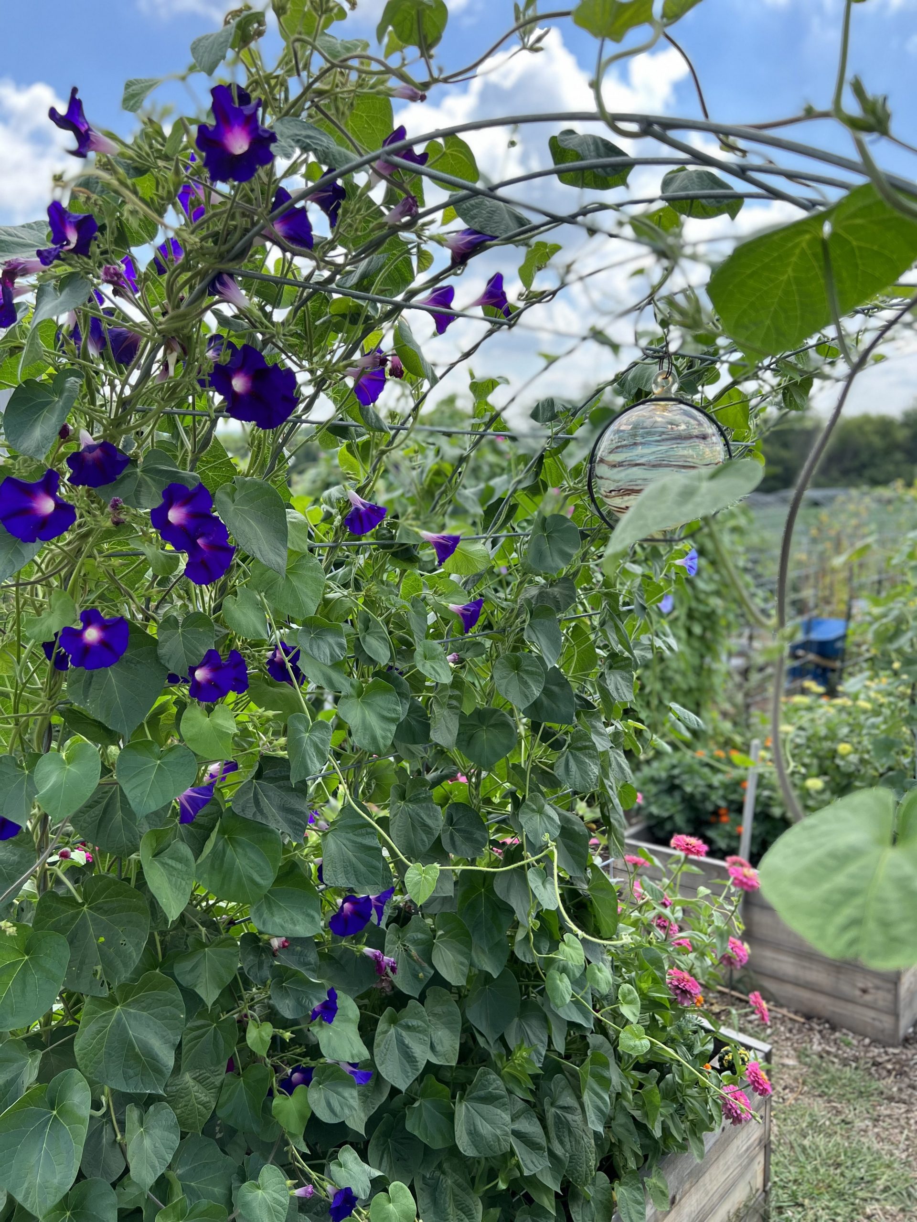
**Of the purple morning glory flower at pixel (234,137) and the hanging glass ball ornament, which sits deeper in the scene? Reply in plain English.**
The hanging glass ball ornament sits farther back.

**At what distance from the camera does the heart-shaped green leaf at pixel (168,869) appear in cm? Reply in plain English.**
Roughly 85.4 cm from the viewpoint.

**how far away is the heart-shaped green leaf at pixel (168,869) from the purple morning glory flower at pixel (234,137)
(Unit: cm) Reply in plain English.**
Roughly 49.1 cm.

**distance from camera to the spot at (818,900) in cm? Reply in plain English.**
Looks like 54.9 cm.

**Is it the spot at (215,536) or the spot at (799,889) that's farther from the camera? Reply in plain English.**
My answer is the spot at (215,536).

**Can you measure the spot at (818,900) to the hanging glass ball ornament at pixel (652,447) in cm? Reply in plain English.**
About 43.1 cm apart.

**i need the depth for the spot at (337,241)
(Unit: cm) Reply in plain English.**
Roughly 88.2 cm from the viewpoint.

